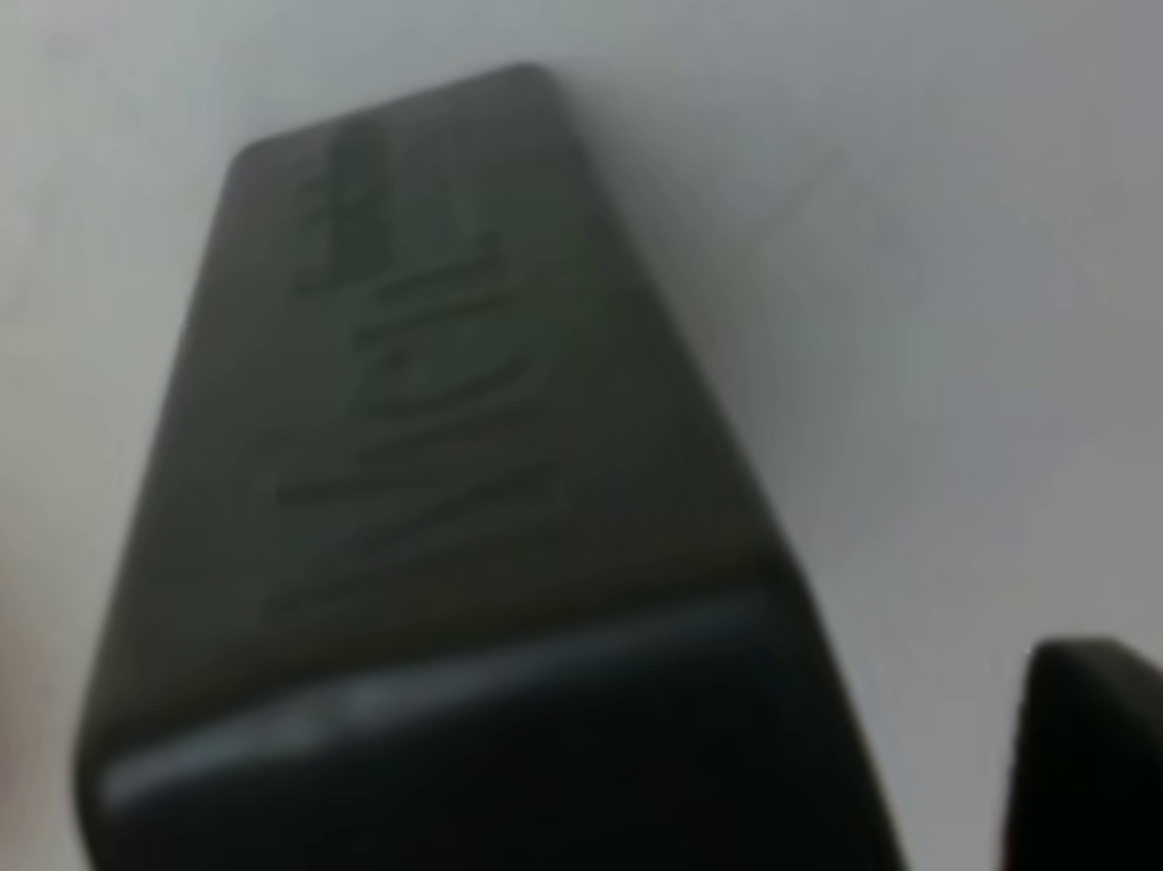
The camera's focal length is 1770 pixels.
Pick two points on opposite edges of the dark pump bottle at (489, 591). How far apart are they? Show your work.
Real size ≈ 3.2 cm
Edges: (86, 710), (770, 509)
Apparent size = √((770 - 86)² + (710 - 509)²) = 713 px
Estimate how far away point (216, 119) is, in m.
0.167
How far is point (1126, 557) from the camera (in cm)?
18.5
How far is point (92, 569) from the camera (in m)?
0.184
